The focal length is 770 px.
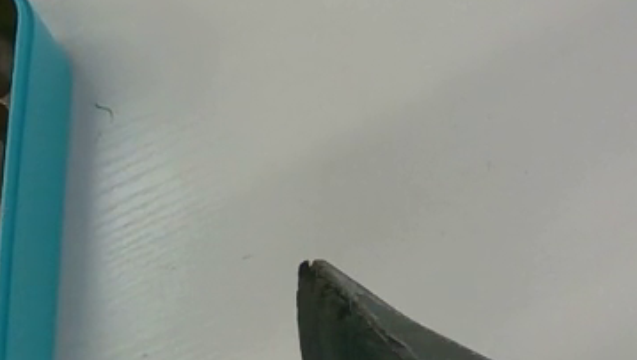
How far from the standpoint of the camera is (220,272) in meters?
0.297

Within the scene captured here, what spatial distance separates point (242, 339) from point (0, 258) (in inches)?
3.87

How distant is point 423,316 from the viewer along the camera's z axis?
29.7cm

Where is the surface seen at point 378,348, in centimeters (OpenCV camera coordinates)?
(0.7, 2.2, 10.1)

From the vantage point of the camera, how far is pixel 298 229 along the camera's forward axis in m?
0.303

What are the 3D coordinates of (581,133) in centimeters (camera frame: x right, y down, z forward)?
(9.6, -1.7, 31.8)

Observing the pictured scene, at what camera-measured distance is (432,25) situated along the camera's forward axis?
32.7 cm

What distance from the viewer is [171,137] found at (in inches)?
12.22

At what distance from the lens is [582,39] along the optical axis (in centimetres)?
32.8

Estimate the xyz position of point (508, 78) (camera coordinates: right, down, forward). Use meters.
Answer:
(0.071, -0.039, 0.322)

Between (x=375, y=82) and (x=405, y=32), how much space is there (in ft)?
0.081

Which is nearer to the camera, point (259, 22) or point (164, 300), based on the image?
point (164, 300)

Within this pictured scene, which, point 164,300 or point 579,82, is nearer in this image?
point 164,300

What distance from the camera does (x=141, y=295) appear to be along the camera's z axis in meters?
0.293

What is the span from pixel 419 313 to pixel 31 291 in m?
0.143

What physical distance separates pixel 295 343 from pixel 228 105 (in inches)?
3.89

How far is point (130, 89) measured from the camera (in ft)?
1.034

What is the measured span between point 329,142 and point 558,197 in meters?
0.086

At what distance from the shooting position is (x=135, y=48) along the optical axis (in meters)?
0.320

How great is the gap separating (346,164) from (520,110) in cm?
6.9
